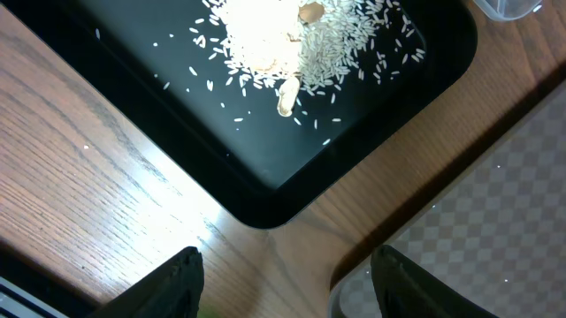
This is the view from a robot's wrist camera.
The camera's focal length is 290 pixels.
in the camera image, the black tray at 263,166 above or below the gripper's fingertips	Above.
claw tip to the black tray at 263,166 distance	5 inches.
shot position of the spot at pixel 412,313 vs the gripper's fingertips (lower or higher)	Lower.
